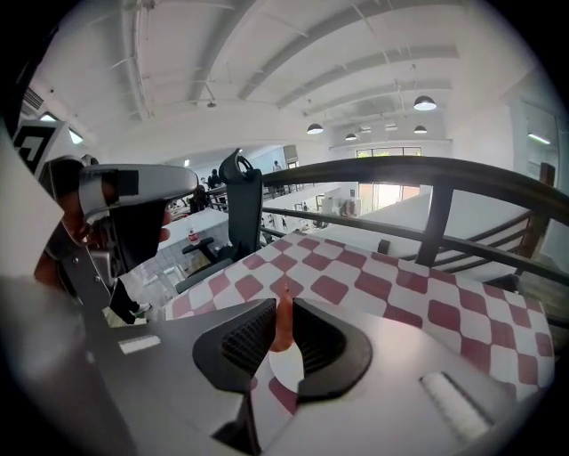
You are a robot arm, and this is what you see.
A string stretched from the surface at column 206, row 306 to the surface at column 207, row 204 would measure 230.8 cm.
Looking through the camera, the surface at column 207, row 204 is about 218.5 cm away.
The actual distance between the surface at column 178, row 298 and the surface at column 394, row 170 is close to 74.9 cm.
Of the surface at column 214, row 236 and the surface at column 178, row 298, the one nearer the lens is the surface at column 178, row 298.
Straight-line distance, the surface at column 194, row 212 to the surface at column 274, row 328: 249.2 cm.
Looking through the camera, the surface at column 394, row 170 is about 29.2 cm away.
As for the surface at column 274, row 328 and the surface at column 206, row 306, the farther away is the surface at column 206, row 306.
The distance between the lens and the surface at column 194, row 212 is 203.3 cm.
